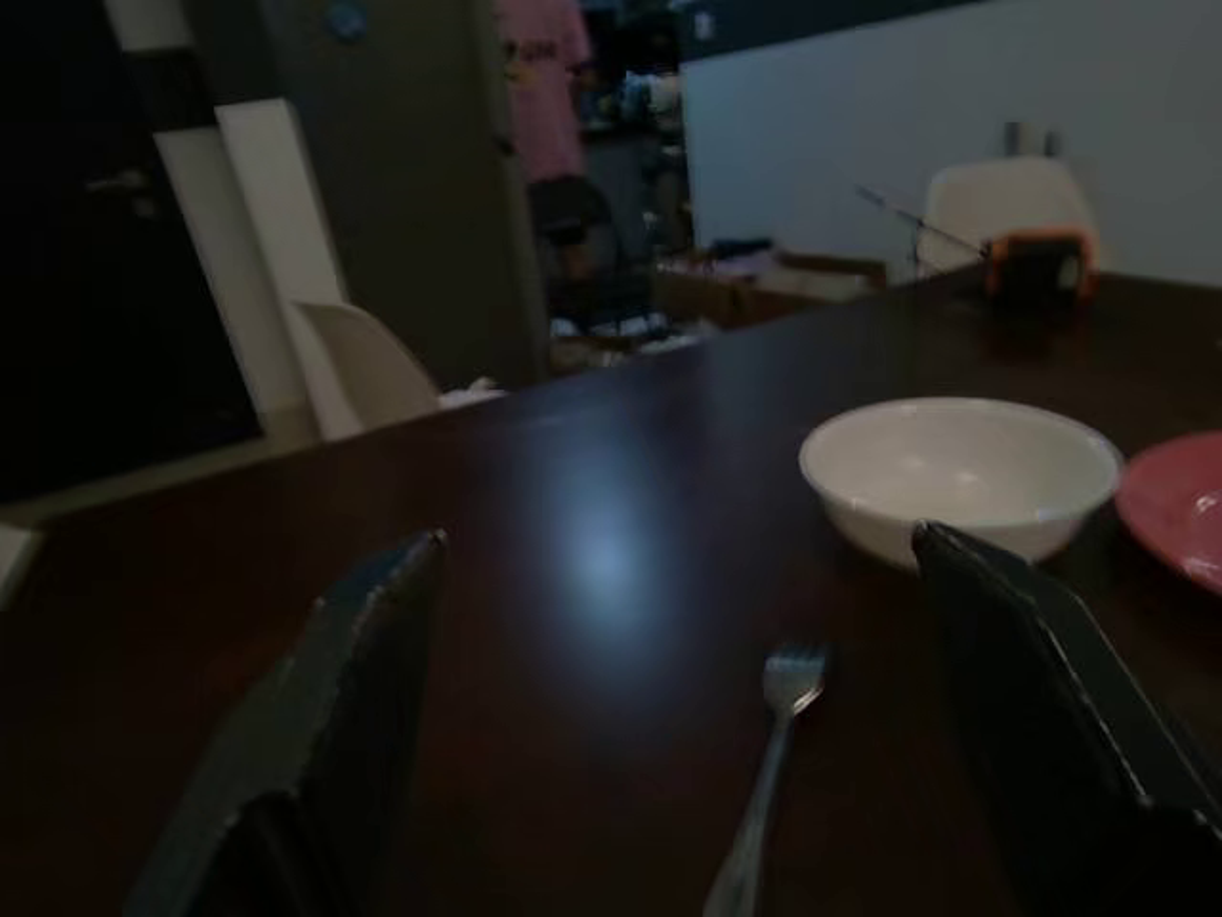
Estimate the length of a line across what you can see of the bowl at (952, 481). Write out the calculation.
Physical size ≈ 13.9 cm
Edges: (814, 490), (1118, 471)
Size in pixels = √((1118 - 814)² + (490 - 471)²) = 305 px
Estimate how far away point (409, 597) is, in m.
0.09
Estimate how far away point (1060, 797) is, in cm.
7.4
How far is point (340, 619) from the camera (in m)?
0.08
